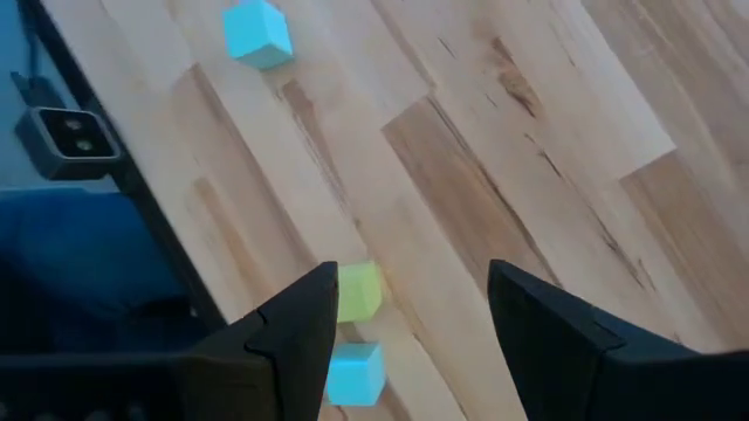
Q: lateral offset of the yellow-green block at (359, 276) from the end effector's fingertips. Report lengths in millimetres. 24 mm to the left.
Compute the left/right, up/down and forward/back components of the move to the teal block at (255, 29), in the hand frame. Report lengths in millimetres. 86 mm to the left; 79 mm up; 153 mm forward.
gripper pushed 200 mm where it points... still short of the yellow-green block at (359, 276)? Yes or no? No.
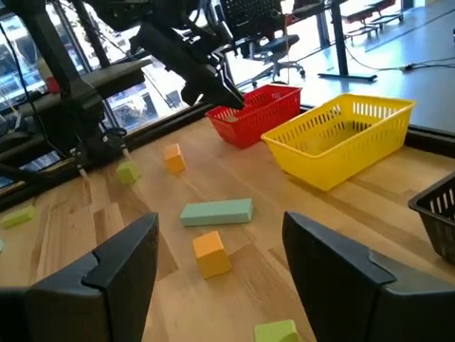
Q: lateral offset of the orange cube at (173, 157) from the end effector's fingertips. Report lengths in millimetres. 49 mm to the left.
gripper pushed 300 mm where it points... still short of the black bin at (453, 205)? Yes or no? No.
